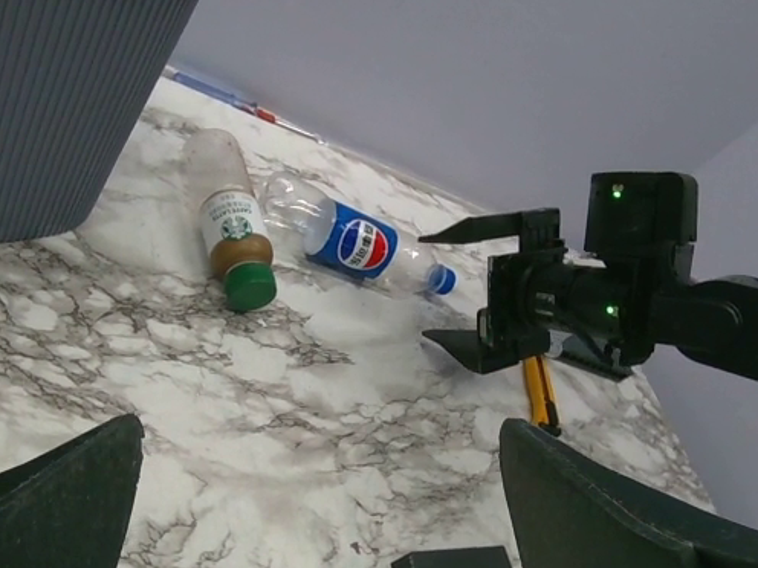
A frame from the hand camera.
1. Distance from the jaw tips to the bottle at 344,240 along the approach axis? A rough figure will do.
36 centimetres.
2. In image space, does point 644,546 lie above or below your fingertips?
Below.
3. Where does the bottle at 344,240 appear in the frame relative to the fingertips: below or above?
Above.
